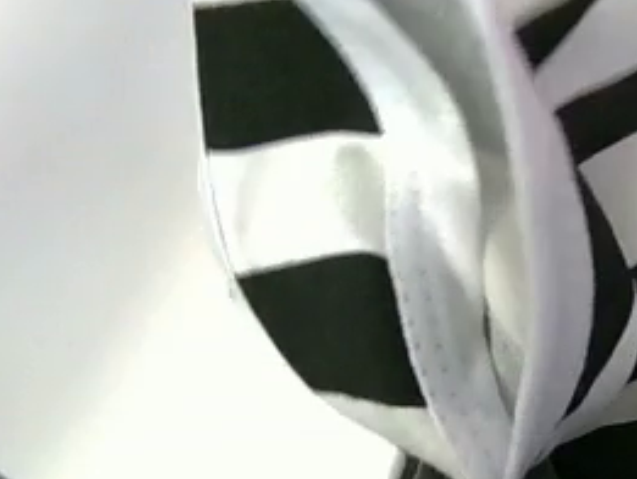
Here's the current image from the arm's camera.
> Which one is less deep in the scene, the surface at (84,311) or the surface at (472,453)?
the surface at (472,453)
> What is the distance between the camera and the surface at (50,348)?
36.9 cm
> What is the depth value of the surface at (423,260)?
13.3 cm
